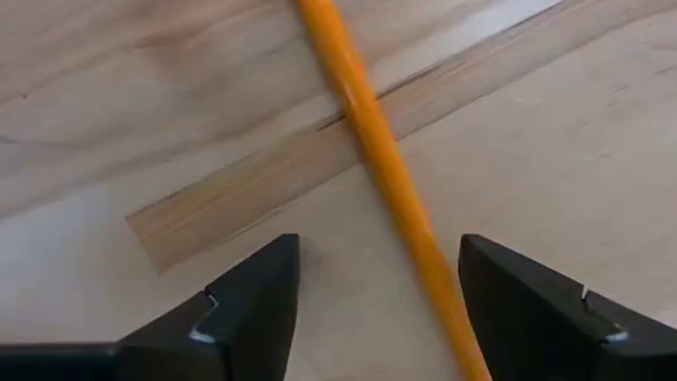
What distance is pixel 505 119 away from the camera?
0.356ft

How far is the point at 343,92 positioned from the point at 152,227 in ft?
0.19

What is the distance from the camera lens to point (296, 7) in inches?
3.93

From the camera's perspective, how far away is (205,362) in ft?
0.17

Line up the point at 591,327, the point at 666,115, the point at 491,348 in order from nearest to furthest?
1. the point at 591,327
2. the point at 491,348
3. the point at 666,115

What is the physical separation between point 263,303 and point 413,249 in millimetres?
52

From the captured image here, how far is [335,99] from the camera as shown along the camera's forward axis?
105mm

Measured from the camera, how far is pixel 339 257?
0.11 metres

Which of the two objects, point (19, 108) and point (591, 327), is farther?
point (19, 108)

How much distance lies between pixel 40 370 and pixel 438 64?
0.311 feet

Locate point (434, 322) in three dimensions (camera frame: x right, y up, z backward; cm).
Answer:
(2.6, -3.6, -12.0)

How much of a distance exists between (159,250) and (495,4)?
10.1 cm

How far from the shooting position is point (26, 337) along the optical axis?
0.374ft

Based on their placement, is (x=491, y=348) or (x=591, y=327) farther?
(x=491, y=348)

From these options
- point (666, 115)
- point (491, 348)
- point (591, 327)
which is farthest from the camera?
point (666, 115)

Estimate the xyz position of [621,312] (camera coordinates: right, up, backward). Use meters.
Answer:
(0.044, -0.019, -0.068)

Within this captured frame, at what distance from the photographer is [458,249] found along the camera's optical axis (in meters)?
0.12

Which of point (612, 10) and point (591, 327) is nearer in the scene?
point (591, 327)

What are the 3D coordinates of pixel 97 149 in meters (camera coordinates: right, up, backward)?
(-0.057, 0.010, -0.105)

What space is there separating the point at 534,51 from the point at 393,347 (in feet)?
0.28

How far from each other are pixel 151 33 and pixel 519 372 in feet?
0.34

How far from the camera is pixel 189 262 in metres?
0.11

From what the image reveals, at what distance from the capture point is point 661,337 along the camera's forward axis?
0.06m
